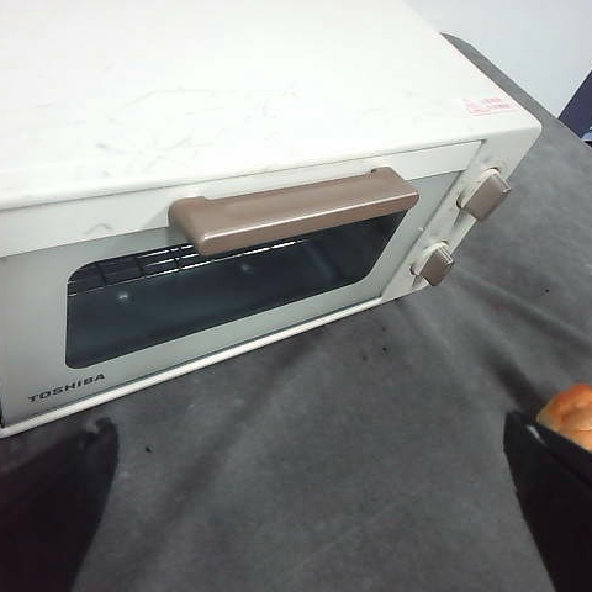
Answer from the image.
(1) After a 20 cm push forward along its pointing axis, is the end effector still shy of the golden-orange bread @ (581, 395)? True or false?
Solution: true
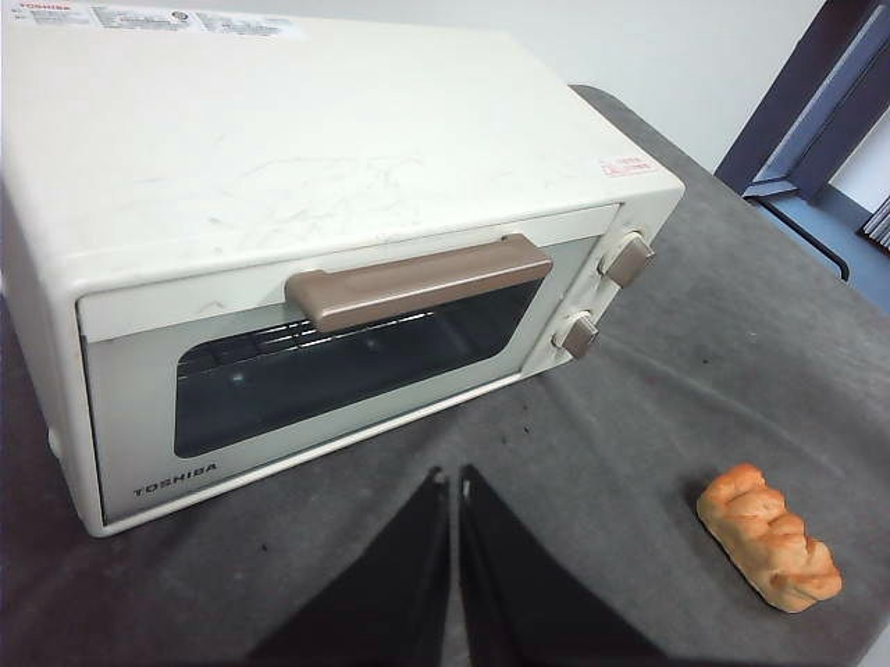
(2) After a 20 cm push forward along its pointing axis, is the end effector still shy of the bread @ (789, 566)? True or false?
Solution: true
